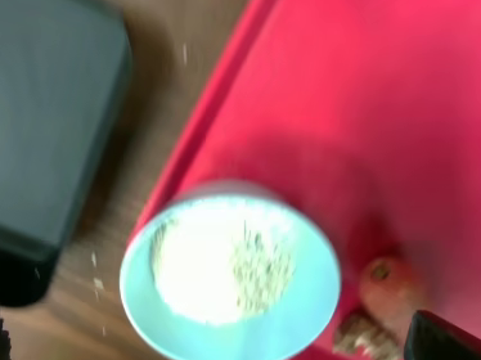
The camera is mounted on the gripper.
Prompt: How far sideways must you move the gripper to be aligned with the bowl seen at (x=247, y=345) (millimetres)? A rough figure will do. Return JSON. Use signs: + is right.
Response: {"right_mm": 27}

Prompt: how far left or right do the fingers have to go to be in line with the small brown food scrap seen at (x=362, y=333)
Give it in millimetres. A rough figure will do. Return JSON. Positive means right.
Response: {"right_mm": 102}

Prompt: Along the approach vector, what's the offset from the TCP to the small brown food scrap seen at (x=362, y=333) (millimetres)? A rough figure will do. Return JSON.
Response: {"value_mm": 132}

